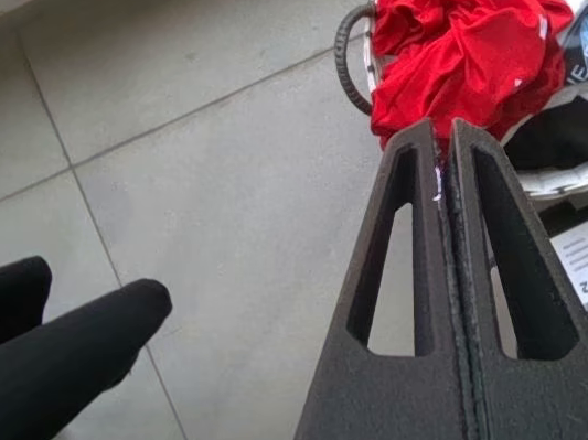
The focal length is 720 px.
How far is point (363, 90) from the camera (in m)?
1.128
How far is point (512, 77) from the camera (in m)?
0.720
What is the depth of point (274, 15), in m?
1.207
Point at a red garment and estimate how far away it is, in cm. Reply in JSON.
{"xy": [471, 11], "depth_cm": 73.3}
